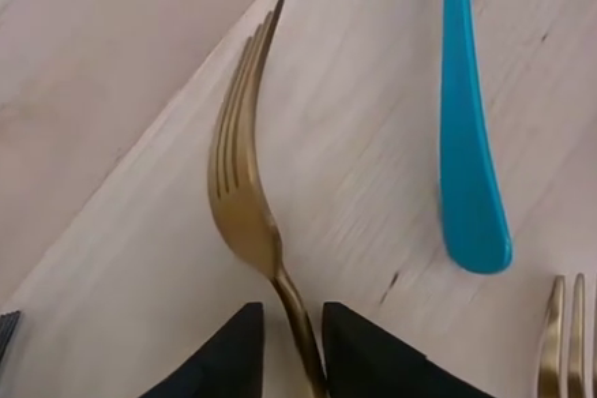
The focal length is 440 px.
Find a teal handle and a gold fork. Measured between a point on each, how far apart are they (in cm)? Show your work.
Teal handle: at (473, 217), depth ≈ 10.6 cm
Gold fork: at (237, 202), depth ≈ 10.6 cm
Gap in the image plane ≈ 5.7 cm
Depth gap = 10.6 − 10.6 = 0.0 cm
Distance = √(gap in the image plane² + depth gap²) = √(5.7² + 0.0²) = 5.7 cm
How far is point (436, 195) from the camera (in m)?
0.112
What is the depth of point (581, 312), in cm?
11.3
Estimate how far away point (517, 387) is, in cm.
11.1
